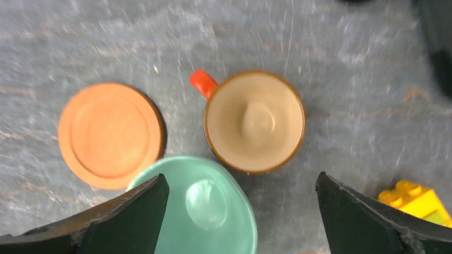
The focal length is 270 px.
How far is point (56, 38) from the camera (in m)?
0.23
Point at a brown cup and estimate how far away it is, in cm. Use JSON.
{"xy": [254, 117], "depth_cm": 21.4}
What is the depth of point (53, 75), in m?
0.23
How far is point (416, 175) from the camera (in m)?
0.22
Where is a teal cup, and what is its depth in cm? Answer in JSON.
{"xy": [206, 246], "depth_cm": 21.6}
